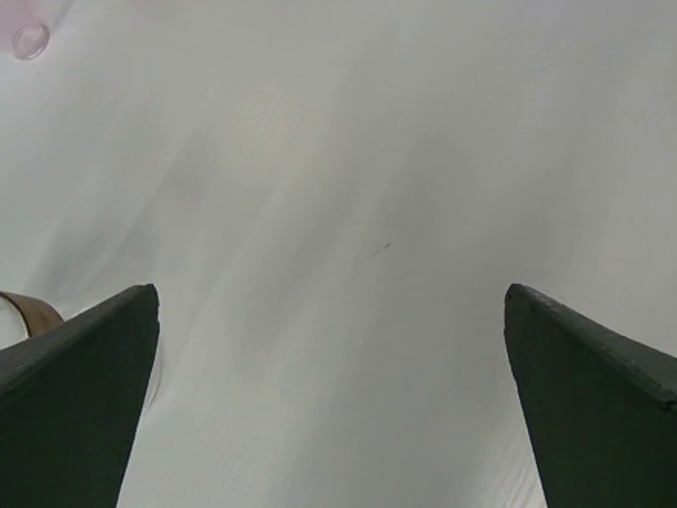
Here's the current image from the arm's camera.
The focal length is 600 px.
**Question:** From the camera's point of view, is the spot at pixel (x=160, y=22) more than 17 centimetres away?
A) No
B) Yes
**Answer:** B

**Question:** From the camera's point of view, is the spot at pixel (x=277, y=315) more than 60 centimetres away?
A) No
B) Yes
**Answer:** A

**Question:** From the camera's point of view, is the spot at pixel (x=472, y=260) more than 77 centimetres away?
A) Yes
B) No
**Answer:** B

**Question:** From the camera's point of view, is the spot at pixel (x=485, y=57) more than 20 centimetres away?
A) No
B) Yes
**Answer:** B

**Question:** From the camera's point of view, is the spot at pixel (x=468, y=69) more than 75 centimetres away?
A) No
B) Yes
**Answer:** A

**Question:** From the camera's point of view, is the spot at pixel (x=502, y=158) more than 20 centimetres away?
A) Yes
B) No
**Answer:** A

